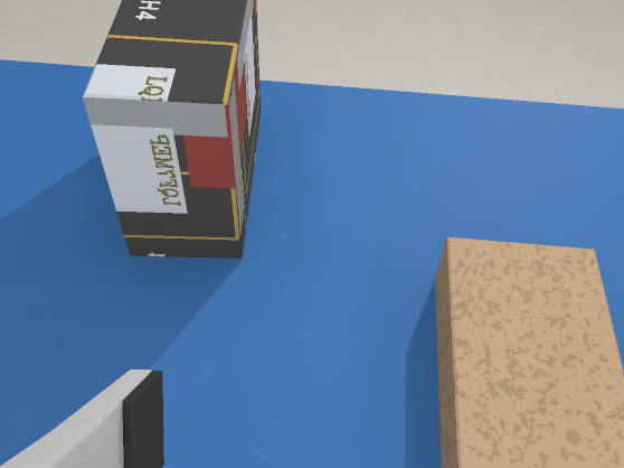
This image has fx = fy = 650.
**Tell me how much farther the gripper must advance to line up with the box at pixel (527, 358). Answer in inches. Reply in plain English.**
Along where the gripper points, the separation between its tips and the box at pixel (527, 358) is 3.7 inches.

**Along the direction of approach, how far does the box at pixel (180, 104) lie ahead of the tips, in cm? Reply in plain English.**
Depth-wise, along the approach, the box at pixel (180, 104) lies in front of the fingers by 8.5 centimeters.

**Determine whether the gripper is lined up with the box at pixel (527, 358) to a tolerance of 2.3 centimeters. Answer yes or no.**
no

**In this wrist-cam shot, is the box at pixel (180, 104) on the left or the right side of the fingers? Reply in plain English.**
Compared with the jaws, the box at pixel (180, 104) is off to the left.

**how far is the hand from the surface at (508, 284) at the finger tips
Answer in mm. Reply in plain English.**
The Euclidean distance from the gripper fingertips to the surface at (508, 284) is 122 millimeters.

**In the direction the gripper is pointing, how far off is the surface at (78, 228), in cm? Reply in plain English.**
The fingertips would draw level with the surface at (78, 228) after a forward move of 14.6 centimeters.

